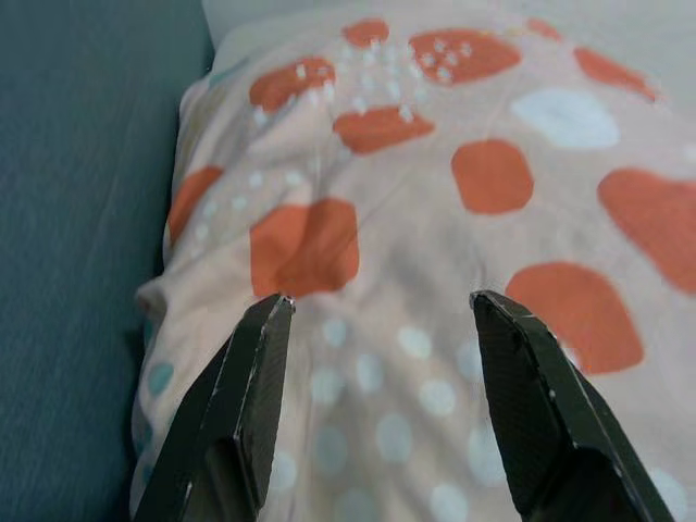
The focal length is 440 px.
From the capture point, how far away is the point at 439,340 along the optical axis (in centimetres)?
15.2

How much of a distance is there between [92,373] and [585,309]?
0.213 metres

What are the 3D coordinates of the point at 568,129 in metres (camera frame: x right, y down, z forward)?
(0.108, -0.062, 0.215)

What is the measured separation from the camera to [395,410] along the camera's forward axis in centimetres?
14.0

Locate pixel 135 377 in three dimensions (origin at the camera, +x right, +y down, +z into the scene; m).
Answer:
(-0.120, 0.068, 0.244)

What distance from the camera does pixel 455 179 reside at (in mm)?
201

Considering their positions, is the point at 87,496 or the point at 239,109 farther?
the point at 239,109

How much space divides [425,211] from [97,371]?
173mm

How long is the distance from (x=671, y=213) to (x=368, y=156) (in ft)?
0.440

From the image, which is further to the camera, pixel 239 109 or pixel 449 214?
pixel 239 109

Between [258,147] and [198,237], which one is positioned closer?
[198,237]

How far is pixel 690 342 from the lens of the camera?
13.7 cm

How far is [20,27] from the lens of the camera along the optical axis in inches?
8.07

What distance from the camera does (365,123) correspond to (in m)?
0.245

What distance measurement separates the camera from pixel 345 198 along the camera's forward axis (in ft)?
0.687

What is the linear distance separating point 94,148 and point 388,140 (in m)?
0.170

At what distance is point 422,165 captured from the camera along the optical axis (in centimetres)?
21.1

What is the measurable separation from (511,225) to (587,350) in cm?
5.9

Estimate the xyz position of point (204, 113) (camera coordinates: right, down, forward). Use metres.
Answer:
(-0.116, -0.115, 0.354)

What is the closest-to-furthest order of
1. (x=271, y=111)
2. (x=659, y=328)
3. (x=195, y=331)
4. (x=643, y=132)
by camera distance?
(x=659, y=328) < (x=195, y=331) < (x=643, y=132) < (x=271, y=111)

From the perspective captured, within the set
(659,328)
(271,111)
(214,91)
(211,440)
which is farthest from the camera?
(214,91)

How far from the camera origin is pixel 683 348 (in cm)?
13.7

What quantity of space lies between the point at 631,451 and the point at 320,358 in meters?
0.108
